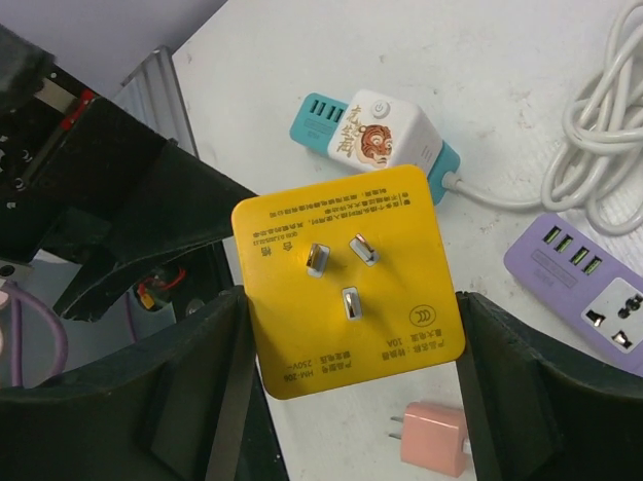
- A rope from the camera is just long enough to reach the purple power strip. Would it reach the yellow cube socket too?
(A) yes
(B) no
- (A) yes
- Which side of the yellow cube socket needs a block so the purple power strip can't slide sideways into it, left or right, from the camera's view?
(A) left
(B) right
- (B) right
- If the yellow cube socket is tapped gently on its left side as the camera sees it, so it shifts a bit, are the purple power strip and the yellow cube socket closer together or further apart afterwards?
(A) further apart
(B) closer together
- (B) closer together
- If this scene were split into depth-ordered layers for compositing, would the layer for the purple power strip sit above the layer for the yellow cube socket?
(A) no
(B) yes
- (A) no
